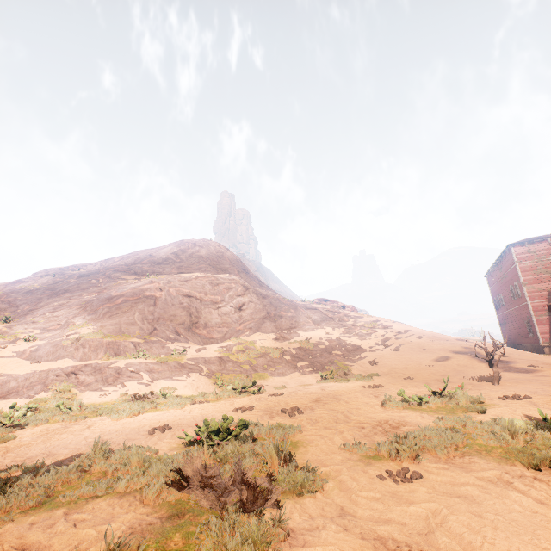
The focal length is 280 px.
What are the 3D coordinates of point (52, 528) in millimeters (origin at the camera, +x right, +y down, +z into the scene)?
(-2203, 2501, 2727)

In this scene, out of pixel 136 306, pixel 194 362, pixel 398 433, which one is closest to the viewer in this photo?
pixel 398 433

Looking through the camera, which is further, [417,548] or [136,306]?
[136,306]

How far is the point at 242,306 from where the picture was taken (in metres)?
26.9

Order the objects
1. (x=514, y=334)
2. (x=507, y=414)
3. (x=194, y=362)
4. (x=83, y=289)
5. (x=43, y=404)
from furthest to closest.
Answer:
1. (x=514, y=334)
2. (x=83, y=289)
3. (x=194, y=362)
4. (x=43, y=404)
5. (x=507, y=414)

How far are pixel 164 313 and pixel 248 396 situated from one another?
45.4 ft

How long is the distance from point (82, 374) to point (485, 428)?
1573cm

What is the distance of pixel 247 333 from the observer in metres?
23.3

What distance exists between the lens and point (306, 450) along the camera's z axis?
15.7 feet

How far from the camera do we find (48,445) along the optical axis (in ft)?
20.0

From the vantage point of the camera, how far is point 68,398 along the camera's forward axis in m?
11.5

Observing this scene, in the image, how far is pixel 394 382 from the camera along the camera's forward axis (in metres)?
12.5

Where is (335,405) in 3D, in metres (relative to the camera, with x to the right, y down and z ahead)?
(1.83, 3.99, 8.42)

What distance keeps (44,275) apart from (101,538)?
149ft

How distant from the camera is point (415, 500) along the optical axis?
3020mm

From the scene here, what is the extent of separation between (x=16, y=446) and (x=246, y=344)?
13.5 meters

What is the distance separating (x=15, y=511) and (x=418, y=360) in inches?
718

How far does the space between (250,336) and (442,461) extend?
19.4m

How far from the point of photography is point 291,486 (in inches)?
125

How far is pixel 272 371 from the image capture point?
16328mm

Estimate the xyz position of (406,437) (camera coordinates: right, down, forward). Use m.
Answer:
(2.35, 2.90, 4.92)

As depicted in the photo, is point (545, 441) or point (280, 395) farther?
point (280, 395)

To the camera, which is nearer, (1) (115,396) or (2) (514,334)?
(1) (115,396)
